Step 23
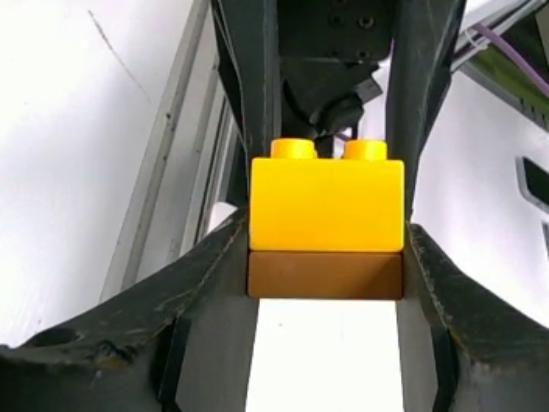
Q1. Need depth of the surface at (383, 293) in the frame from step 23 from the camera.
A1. 129mm.

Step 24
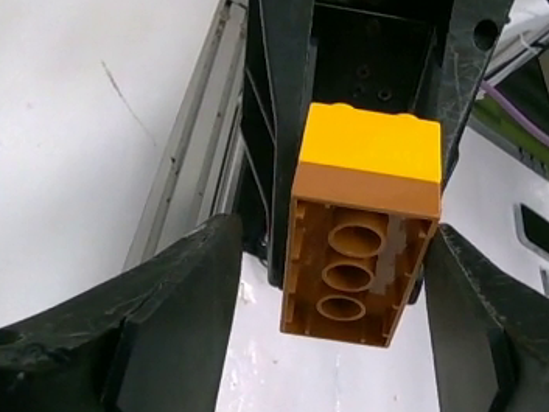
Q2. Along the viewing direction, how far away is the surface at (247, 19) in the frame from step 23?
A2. 159mm.

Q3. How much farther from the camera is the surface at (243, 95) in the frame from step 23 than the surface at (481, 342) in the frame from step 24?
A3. 81mm.

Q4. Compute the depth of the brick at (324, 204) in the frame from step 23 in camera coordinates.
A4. 132mm.

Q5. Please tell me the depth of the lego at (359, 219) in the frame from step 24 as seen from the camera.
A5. 133mm.

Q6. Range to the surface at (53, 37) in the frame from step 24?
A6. 581mm.

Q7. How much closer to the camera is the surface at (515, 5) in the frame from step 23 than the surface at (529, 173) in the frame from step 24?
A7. 515mm.

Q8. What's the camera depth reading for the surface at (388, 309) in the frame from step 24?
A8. 162mm.

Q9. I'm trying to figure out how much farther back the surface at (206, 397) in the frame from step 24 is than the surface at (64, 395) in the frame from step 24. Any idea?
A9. 60mm.

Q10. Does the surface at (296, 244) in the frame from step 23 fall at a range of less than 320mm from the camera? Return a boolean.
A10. True

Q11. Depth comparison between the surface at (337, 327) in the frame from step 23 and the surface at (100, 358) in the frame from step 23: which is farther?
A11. The surface at (337, 327) in the frame from step 23.

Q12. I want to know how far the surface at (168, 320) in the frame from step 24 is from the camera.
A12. 103mm.

